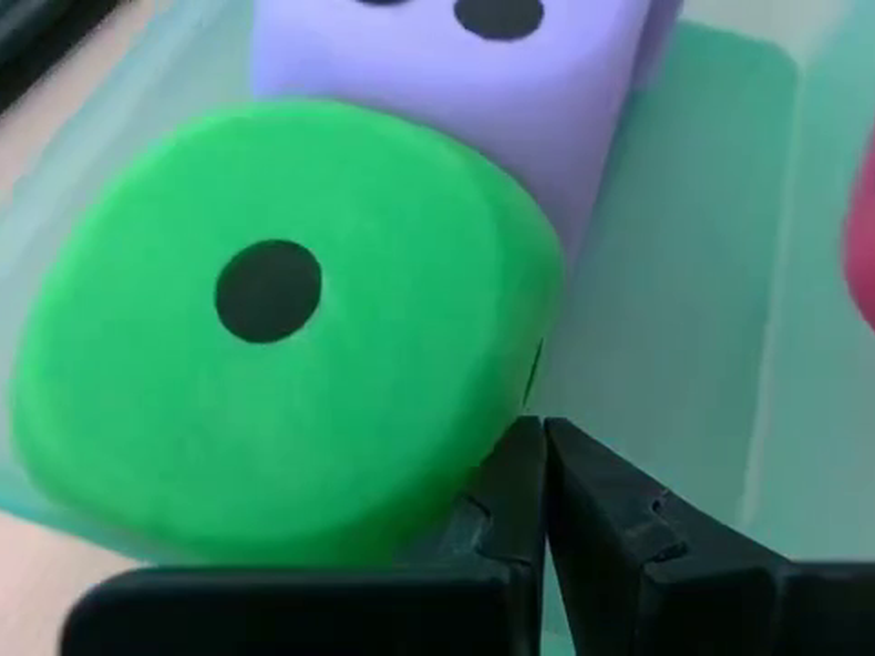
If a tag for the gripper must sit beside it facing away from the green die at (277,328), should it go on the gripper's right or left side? Right.
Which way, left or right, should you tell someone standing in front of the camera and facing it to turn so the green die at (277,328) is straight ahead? Right.
